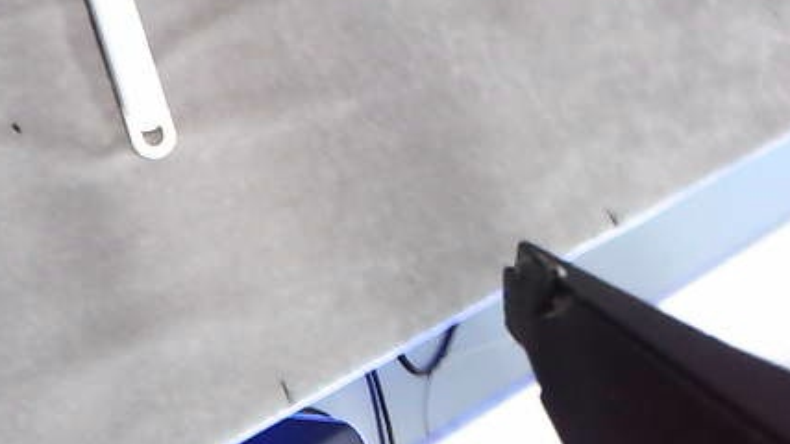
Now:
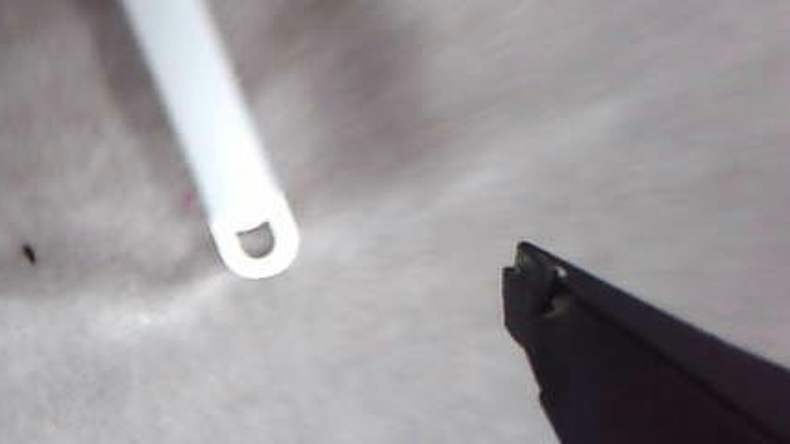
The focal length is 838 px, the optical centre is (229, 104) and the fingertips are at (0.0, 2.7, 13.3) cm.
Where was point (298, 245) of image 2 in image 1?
[176, 143]
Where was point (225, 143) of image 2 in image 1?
[140, 80]
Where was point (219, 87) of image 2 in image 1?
[139, 48]
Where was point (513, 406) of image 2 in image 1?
[294, 256]
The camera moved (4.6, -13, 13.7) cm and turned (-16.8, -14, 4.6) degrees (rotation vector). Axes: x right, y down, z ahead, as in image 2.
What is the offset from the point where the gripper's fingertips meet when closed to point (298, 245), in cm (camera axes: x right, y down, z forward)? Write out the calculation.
Same point in image 1: (176, 143)
Lens distortion: small
With the camera's turn undone = (176, 143) rotated by (16.8, 14, -4.6) degrees = (379, -114)
Shift in y = -114 - 245 = -359 px
Pixels from centre = -114 - 104 = -218 px
Depth = (focal length * move down - pixels from centre * move ahead) / shift = (838 * (-13) - (-218) * 13.7) / (-359) = (-10894 - (-2986.6)) / (-359) = -7907.4 / (-359) = 22.0 cm
Right of the camera = (x - centre x) * depth / focal length = (298 - 229) * 22.0 / 838 = 1.8 cm
Down from the camera = (y - centre y) * depth / focal length = (245 - 104) * 22.0 / 838 = 3.7 cm
From the fingertips = (right, down, depth) - fingertips = (1.8, 3.7, 22.0) - (0.0, 2.7, 13.3) = (1.8, 1.0, 8.7) cm
Would closing now pinch that exact spot? no
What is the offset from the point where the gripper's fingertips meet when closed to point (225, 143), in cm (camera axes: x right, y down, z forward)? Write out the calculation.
Same point in image 1: (140, 80)
Lens distortion: small
With the camera's turn undone = (140, 80) rotated by (16.8, 14, -4.6) degrees = (336, -178)
Shift in y = -178 - 143 = -321 px
Pixels from centre = -178 - 104 = -282 px
Depth = (focal length * move down - pixels from centre * move ahead) / shift = (838 * (-13) - (-282) * 13.7) / (-321) = (-10894 - (-3863.4)) / (-321) = -7030.6 / (-321) = 21.9 cm
Right of the camera = (x - centre x) * depth / focal length = (225 - 229) * 21.9 / 838 = -0.1 cm
Down from the camera = (y - centre y) * depth / focal length = (143 - 104) * 21.9 / 838 = 1.0 cm
From the fingertips = (right, down, depth) - fingertips = (-0.1, 1.0, 21.9) - (0.0, 2.7, 13.3) = (-0.1, -1.7, 8.6) cm
Would closing now pinch that exact spot? no
